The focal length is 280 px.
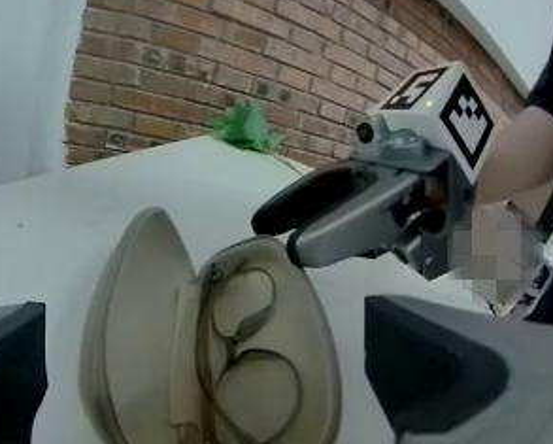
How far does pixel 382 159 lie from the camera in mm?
221

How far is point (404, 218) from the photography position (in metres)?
0.198

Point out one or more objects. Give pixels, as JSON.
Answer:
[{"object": "whole case", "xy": [208, 350]}]

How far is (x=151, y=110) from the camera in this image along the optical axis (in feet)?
2.071

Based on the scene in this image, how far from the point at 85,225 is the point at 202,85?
0.565m

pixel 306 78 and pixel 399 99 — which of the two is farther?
pixel 306 78

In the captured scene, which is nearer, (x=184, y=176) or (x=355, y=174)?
(x=355, y=174)

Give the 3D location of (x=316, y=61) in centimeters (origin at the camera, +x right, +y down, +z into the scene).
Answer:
(13.4, -46.9, 77.2)

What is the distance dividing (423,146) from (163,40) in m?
0.636

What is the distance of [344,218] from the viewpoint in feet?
0.580

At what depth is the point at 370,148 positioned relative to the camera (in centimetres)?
23.5

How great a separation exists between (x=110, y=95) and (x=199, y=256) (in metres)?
0.553

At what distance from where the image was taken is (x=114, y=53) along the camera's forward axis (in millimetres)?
514

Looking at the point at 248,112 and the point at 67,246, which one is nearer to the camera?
the point at 67,246

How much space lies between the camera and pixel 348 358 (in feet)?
0.752

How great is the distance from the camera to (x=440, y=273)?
0.243 meters

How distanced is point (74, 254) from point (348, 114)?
928mm

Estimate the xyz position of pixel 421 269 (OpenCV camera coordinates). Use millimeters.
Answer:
(119, 41, 234)
